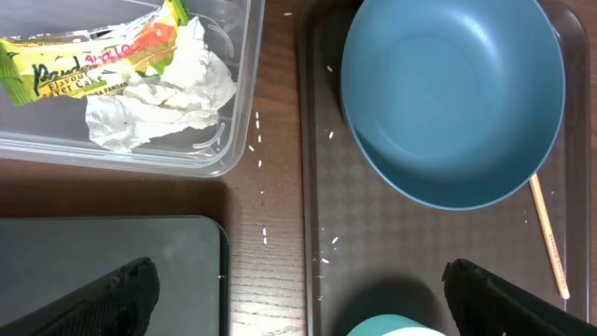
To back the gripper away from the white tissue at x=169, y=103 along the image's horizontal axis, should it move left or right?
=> right
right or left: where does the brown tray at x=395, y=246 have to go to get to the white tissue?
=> left
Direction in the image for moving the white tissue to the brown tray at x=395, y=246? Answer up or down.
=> down
